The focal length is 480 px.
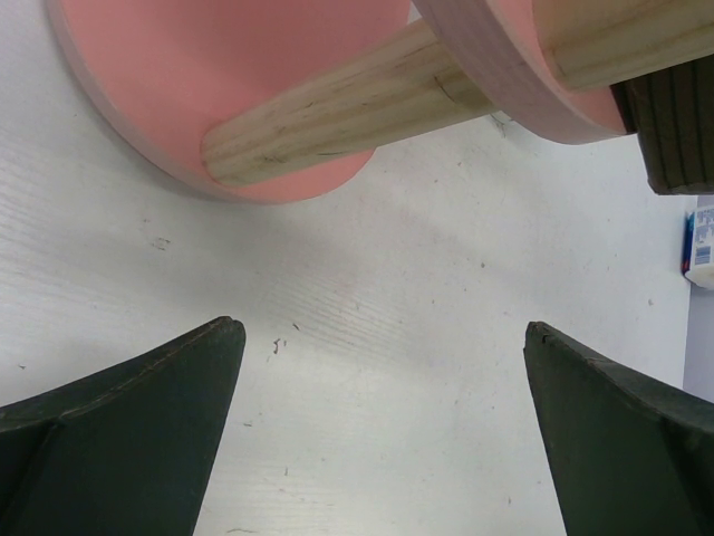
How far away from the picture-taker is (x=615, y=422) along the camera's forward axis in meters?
0.083

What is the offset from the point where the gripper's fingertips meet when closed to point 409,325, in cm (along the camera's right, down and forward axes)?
(3.1, 2.2, 19.5)

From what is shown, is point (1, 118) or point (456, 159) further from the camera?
point (456, 159)

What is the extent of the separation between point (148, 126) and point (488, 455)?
13.68 inches

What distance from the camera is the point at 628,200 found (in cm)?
60.8

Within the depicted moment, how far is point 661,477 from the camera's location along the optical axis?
68 mm

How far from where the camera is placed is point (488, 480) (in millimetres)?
395

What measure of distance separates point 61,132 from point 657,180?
0.757ft

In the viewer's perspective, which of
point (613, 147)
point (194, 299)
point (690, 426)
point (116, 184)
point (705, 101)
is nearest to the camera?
point (690, 426)

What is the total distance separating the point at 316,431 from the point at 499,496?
0.693ft

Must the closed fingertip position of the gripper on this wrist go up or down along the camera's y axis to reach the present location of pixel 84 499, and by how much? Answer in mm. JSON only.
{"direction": "down", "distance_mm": 18}

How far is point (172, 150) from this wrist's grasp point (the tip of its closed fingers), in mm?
130

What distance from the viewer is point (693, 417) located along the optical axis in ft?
0.234

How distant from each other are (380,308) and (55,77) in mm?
212

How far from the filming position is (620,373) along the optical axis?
9.5 centimetres

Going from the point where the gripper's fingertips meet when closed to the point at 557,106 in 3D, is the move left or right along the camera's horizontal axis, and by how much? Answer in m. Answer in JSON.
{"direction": "right", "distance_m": 0.039}

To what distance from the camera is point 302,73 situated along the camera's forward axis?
26.0cm

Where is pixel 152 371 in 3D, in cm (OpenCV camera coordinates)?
(-4.1, 2.1, 10.2)

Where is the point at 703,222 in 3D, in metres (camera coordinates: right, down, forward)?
(0.561, -0.073, 0.732)

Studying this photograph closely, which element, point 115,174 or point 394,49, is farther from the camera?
point 115,174

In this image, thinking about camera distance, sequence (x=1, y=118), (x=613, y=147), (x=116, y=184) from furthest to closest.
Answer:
(x=613, y=147)
(x=116, y=184)
(x=1, y=118)

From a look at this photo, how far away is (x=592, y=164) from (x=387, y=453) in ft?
1.366

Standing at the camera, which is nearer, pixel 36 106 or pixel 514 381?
pixel 36 106

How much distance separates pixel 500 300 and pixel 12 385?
339 millimetres

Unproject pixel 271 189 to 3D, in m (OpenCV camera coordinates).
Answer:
(-0.042, -0.039, 0.248)

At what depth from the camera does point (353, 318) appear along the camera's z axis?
312mm

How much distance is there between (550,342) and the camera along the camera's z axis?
120 mm
